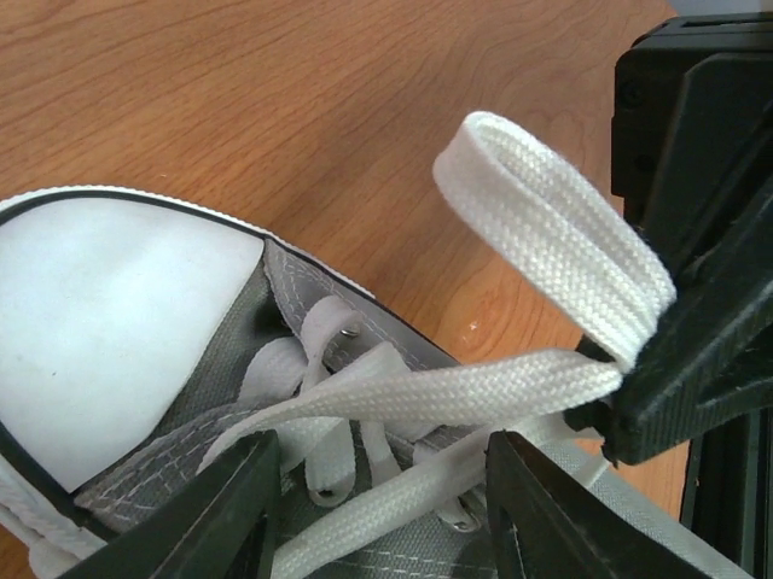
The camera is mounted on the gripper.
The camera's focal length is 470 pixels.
Is the pointing axis of your fingers within 35 mm of the shoe at [173, 332]? Answer: No.
Would a 63 mm advance of the TCP along its approach vector fall short of the shoe at [173, 332]? Answer: No.
